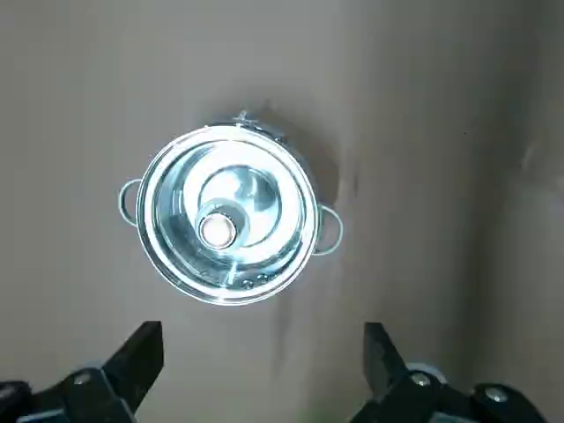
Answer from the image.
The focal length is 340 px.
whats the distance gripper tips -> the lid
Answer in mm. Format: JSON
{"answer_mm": 255}
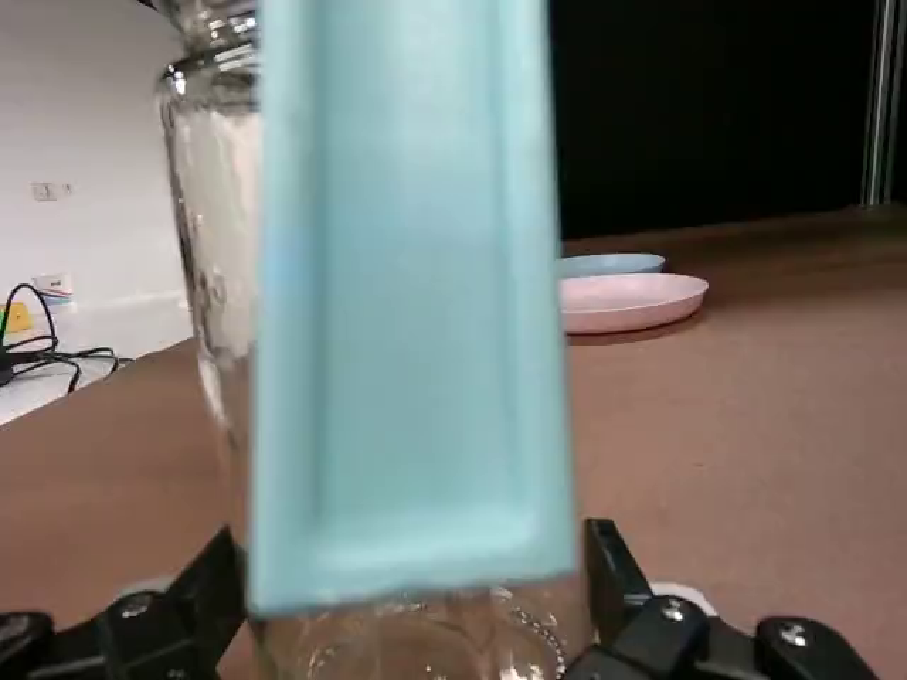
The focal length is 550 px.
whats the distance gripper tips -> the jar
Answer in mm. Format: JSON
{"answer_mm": 41}
